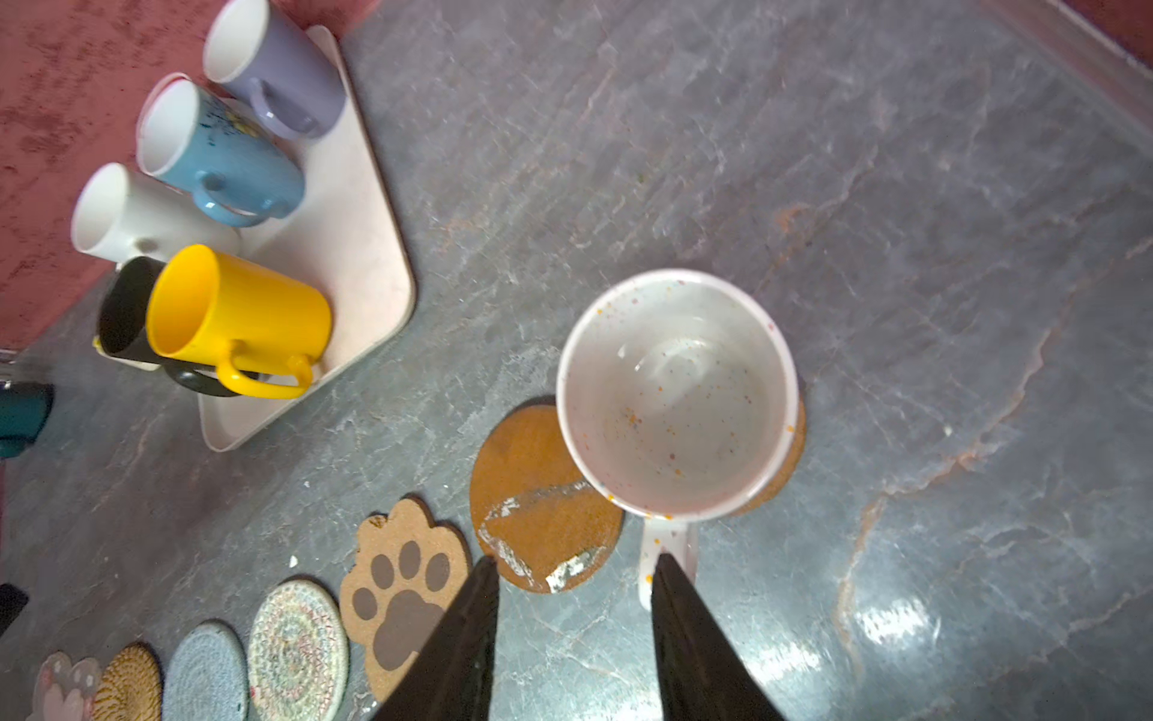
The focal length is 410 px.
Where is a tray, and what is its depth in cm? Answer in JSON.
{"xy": [334, 246], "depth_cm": 39.2}
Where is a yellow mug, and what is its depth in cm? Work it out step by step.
Pixel: (234, 316)
Edge pixels: (217, 374), (260, 266)
Apparent size = √((260 - 217)² + (374 - 266)²) = 116 px
True size ≈ 8.3 cm
Distance = focal length × true size / apparent size = 410 × 8.3 / 116 = 29.3 cm
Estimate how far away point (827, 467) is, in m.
0.22
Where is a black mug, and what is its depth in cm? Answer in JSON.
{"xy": [122, 334], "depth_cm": 34.3}
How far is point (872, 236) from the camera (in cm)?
23.2
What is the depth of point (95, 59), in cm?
41.0
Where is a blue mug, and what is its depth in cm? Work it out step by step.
Pixel: (202, 148)
Edge pixels: (192, 197), (245, 119)
Apparent size = √((245 - 192)² + (197 - 119)²) = 94 px
True size ≈ 8.3 cm
Distance = focal length × true size / apparent size = 410 × 8.3 / 94 = 36.2 cm
